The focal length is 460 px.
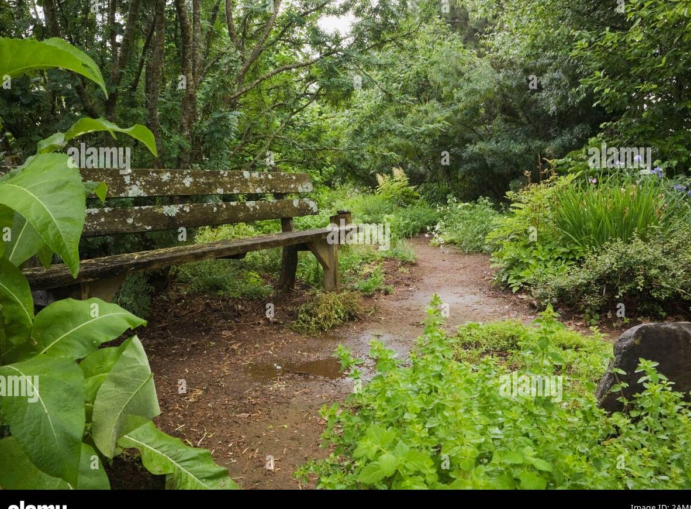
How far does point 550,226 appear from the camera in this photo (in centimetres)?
602

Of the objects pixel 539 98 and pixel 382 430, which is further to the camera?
pixel 539 98

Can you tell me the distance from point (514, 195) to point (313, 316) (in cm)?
423

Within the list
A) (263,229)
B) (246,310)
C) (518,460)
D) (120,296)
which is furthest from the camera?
(263,229)

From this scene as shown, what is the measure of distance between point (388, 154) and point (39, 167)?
6.57 m

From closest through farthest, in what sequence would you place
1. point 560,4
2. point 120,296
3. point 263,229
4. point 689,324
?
1. point 689,324
2. point 120,296
3. point 263,229
4. point 560,4

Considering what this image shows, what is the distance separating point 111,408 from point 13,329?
0.53 m

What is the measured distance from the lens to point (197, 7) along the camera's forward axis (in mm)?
5072

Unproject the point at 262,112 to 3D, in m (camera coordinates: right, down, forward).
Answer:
(-1.15, -1.98, 6.53)

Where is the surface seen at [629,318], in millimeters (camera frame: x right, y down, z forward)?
(2720, 614, 4361)

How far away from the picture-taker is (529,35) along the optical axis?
33.5 feet

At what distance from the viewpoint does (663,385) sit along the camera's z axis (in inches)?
74.6

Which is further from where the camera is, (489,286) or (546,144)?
(546,144)

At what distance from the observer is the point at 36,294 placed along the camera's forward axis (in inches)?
110

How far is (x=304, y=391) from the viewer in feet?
10.7

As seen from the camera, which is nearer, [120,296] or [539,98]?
[120,296]

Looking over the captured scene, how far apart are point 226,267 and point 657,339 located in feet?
14.0

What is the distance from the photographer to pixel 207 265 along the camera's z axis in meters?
5.38

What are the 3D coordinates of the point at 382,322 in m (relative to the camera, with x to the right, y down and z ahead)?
(0.38, 0.71, 4.81)

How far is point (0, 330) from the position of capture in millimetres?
1679

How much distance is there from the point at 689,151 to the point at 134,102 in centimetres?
799

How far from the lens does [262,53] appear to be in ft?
22.2

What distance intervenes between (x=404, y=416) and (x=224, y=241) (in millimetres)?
3238
